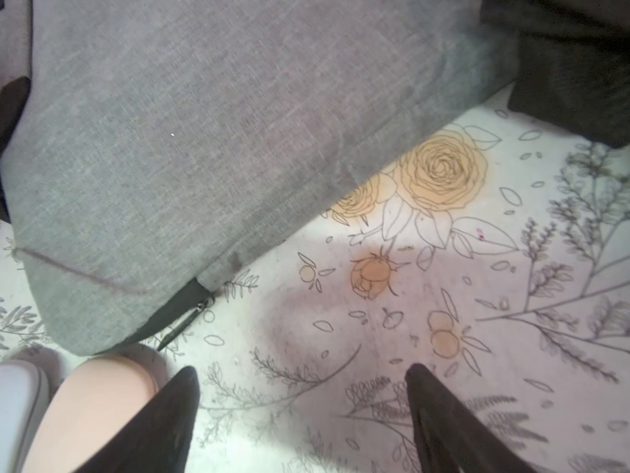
What distance is there between point x=307, y=358 and point x=475, y=205? Measure in m. Leave out the unit.
Answer: 0.100
How much farther into the scene does point x=20, y=114 lie than point x=437, y=301? Measure in m. Leave out the unit.
Answer: 0.022
Could you estimate how far point x=360, y=39 is from the camera? Measure in m. Leave out the unit.
Answer: 0.107
Let me know whether point x=475, y=205 is farther from the camera than 0.058m.
Answer: Yes.
Tell me how far into the scene point x=480, y=114 sits, measured from the camera. Measure in m. Leave out the unit.
Answer: 0.130
